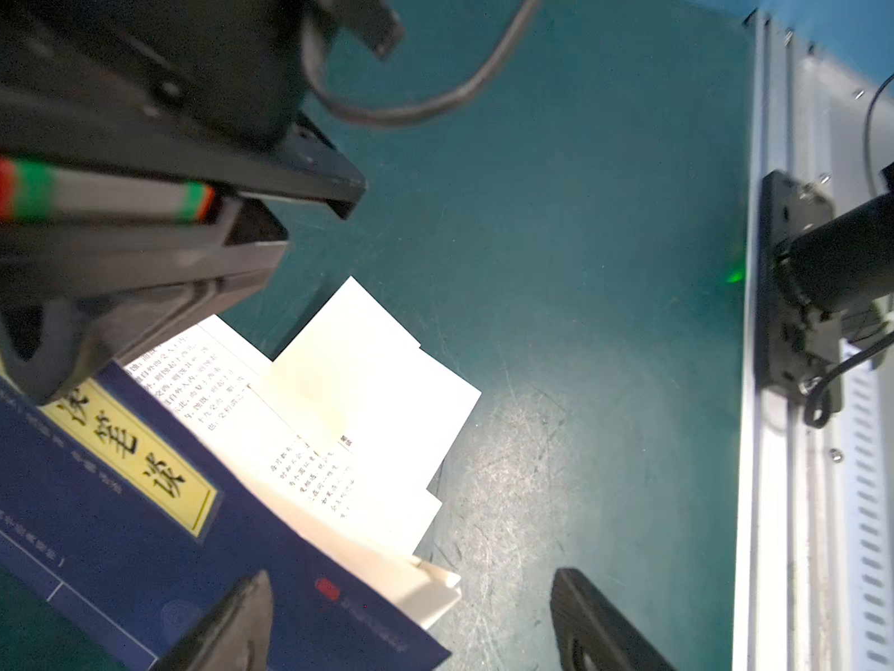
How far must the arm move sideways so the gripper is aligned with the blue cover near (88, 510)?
left by 0.118 m
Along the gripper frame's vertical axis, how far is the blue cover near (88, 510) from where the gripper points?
down by 0.022 m
